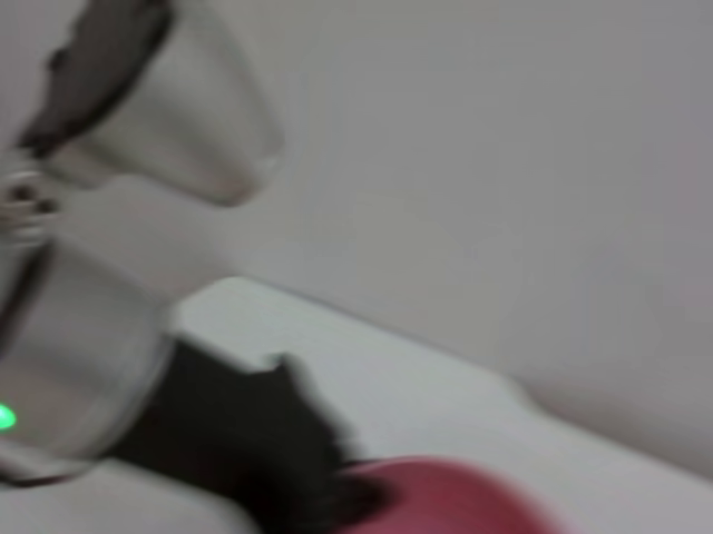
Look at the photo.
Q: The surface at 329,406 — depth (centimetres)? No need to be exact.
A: about 55 centimetres
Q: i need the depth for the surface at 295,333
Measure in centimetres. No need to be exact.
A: about 66 centimetres
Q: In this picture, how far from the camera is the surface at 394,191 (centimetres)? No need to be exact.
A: about 54 centimetres
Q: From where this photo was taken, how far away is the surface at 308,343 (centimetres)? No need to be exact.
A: about 64 centimetres
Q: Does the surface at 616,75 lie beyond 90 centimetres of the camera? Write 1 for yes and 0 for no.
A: 0
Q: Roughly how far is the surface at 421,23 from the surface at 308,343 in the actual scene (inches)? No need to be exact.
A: about 12 inches
